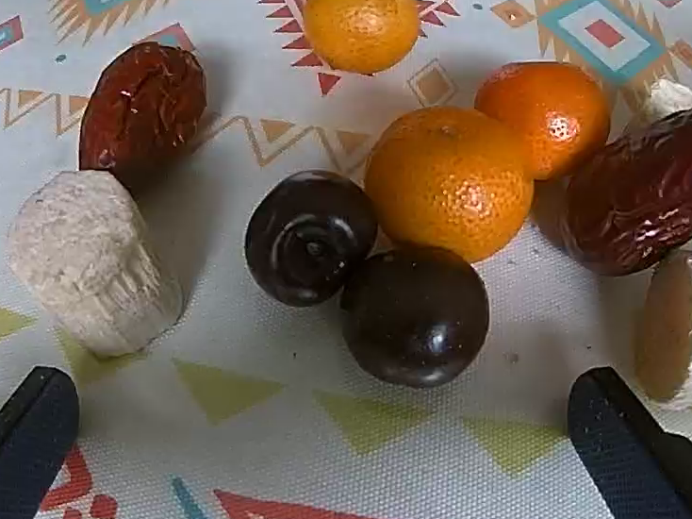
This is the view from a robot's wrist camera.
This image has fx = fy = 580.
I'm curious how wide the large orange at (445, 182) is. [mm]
Approximately 35 mm.

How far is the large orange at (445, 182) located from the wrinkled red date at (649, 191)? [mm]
Just about 42 mm.

